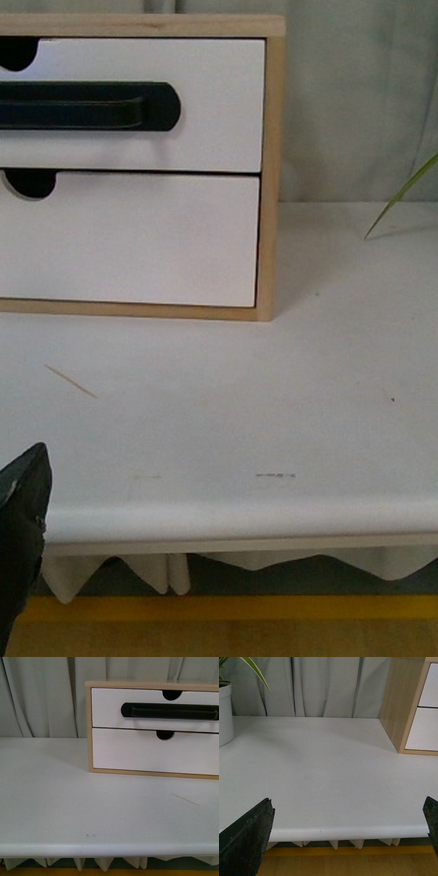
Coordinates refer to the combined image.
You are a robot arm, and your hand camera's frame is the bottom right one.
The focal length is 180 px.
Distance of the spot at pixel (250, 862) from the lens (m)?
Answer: Around 0.076 meters.
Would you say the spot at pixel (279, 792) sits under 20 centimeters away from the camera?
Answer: No.
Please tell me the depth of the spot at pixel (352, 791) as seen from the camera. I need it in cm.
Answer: 32.7 centimeters, roughly.
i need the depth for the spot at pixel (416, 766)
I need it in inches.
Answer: That's 15.7 inches.
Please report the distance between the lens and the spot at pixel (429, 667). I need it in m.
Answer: Close to 0.333 meters.
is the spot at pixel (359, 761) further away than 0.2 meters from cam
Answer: Yes.
